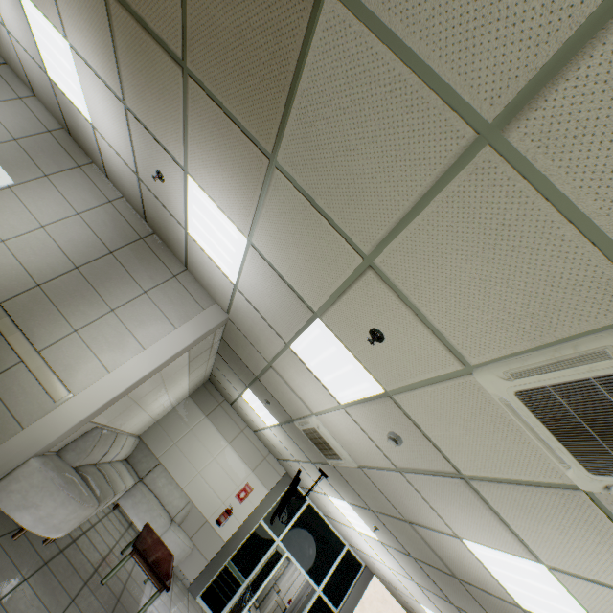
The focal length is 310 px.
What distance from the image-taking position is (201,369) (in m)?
6.87

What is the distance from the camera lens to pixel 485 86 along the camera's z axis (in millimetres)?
1200

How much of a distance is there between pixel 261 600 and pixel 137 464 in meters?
12.3

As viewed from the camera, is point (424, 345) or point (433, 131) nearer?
point (433, 131)

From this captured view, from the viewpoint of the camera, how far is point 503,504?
2.63 metres

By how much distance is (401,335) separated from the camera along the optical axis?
2318 mm

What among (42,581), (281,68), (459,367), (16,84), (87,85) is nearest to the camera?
(281,68)

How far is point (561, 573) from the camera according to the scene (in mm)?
2613

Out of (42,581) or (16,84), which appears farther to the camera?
(16,84)

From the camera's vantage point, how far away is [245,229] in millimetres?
2988

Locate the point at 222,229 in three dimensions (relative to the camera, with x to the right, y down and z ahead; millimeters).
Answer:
(-904, -832, 3307)

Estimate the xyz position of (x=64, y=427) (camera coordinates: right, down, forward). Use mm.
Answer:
(-2805, 1405, 3555)

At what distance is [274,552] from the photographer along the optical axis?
789 cm

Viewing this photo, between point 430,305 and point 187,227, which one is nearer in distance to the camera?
point 430,305

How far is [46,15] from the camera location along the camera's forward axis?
3.33m

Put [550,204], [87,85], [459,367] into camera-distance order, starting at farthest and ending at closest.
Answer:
1. [87,85]
2. [459,367]
3. [550,204]

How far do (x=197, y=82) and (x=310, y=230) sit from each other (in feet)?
4.58

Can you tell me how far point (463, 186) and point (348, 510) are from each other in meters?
6.91

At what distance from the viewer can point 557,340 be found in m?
1.57

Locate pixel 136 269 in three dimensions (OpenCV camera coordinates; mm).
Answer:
(-2552, -554, 4602)

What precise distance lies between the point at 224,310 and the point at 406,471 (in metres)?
3.27

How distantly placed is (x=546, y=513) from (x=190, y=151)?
4.25m

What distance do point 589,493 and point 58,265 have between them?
6.01 metres
